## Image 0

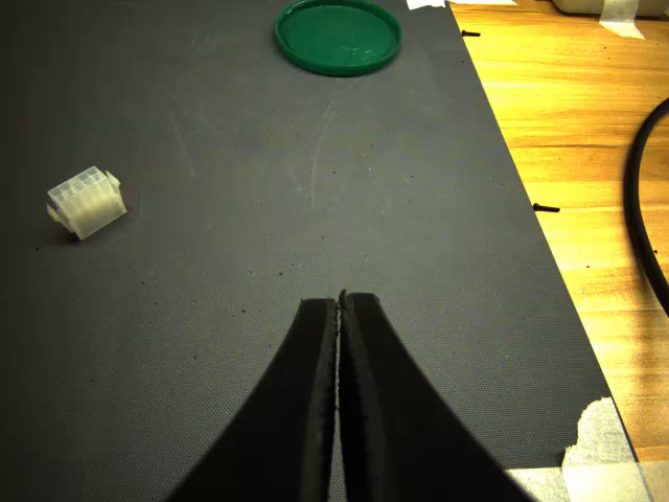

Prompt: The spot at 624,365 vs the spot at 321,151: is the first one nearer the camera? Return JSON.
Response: {"answer": true}

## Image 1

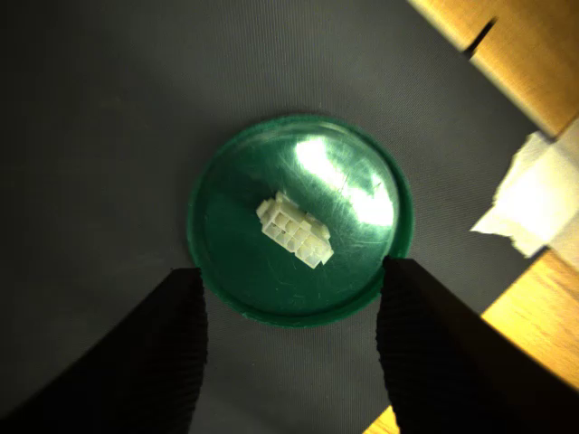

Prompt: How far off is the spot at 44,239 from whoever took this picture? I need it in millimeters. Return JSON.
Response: {"answer_mm": 177}

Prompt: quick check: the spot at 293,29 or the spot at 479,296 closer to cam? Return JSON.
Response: {"answer": "spot at 293,29"}

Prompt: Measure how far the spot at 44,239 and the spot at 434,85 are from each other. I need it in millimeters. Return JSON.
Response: {"answer_mm": 132}

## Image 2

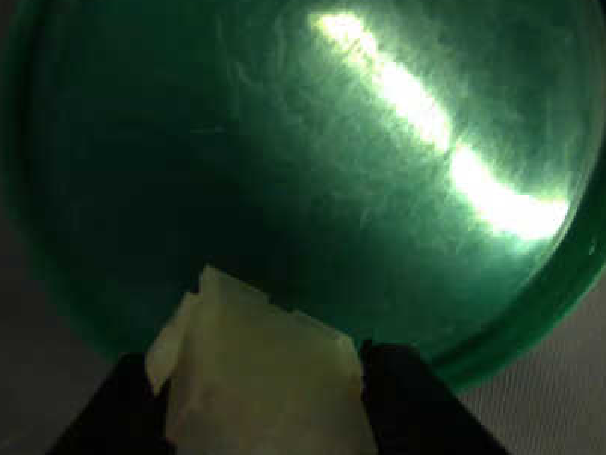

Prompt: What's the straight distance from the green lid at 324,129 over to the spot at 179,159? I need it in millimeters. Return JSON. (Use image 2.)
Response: {"answer_mm": 24}

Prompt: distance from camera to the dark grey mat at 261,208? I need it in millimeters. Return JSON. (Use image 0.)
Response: {"answer_mm": 337}

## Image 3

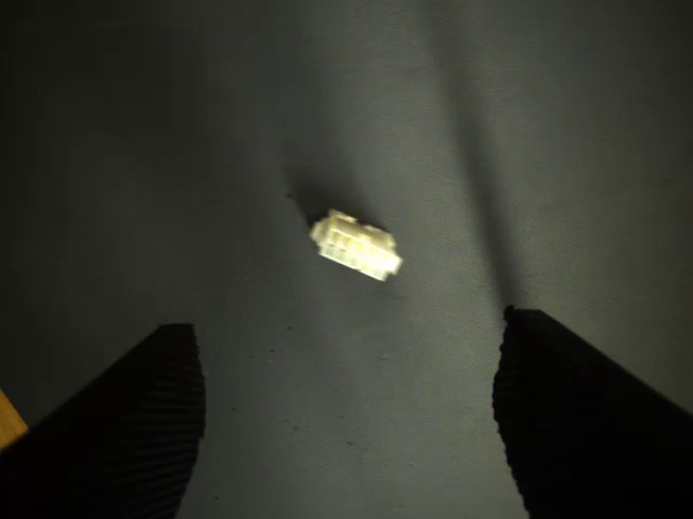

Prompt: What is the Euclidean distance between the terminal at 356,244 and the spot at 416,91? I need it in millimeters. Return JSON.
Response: {"answer_mm": 52}

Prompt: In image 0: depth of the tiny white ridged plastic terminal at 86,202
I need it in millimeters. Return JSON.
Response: {"answer_mm": 305}

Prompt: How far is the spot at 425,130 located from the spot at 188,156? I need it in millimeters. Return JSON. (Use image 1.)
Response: {"answer_mm": 76}

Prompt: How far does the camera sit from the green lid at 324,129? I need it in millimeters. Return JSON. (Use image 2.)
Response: {"answer_mm": 147}

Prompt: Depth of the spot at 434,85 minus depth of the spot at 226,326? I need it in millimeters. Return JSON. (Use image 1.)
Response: {"answer_mm": -29}

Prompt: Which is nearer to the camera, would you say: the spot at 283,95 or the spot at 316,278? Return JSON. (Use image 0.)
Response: {"answer": "spot at 316,278"}

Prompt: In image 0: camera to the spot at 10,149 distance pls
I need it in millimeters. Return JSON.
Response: {"answer_mm": 344}

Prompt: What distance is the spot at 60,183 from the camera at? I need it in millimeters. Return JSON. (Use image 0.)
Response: {"answer_mm": 334}

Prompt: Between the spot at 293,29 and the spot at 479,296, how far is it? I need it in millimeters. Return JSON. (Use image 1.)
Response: {"answer_mm": 113}

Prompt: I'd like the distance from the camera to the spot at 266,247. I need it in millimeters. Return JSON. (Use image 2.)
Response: {"answer_mm": 153}

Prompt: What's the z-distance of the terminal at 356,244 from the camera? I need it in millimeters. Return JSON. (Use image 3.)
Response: {"answer_mm": 215}

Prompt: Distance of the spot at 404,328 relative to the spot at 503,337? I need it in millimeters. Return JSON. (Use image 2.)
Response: {"answer_mm": 17}

